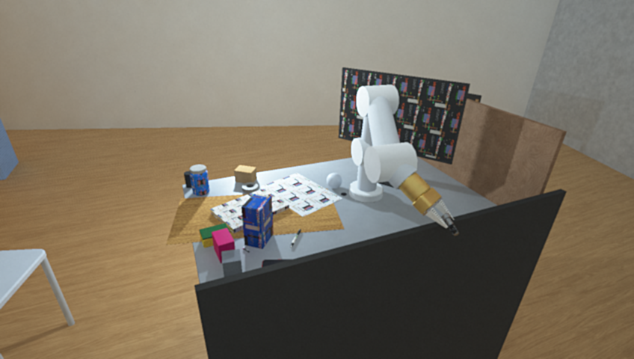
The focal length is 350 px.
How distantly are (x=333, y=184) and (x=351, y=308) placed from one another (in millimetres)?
593

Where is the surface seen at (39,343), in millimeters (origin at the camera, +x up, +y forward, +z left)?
(-781, 1644, 1322)

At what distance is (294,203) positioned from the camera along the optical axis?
4.495 ft

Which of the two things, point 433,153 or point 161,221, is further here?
point 161,221

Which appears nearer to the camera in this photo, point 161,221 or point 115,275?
point 115,275

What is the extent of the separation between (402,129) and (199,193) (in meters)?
0.881

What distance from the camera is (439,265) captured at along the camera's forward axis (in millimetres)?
1048

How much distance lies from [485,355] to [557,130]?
0.989m

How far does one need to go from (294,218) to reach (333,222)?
0.147 meters

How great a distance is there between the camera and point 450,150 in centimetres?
139.4

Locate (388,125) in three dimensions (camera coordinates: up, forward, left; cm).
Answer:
(16.8, 107.2, -22.2)

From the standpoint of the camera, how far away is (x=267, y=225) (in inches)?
44.26

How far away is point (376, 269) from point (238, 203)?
625mm

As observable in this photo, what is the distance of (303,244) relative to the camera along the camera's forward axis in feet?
3.758

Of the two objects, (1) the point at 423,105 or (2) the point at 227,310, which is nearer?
(2) the point at 227,310

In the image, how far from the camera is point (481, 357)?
147.7cm

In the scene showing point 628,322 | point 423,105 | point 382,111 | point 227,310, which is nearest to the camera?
point 227,310

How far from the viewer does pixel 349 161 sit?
1.736m

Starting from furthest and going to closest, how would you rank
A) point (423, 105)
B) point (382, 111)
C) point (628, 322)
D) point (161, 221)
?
1. point (161, 221)
2. point (628, 322)
3. point (423, 105)
4. point (382, 111)

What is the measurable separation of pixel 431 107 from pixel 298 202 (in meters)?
0.646

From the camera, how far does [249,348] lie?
0.873 m

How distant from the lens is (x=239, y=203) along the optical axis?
4.368 ft

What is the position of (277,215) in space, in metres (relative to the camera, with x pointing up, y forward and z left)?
(-0.136, 1.293, 0.147)
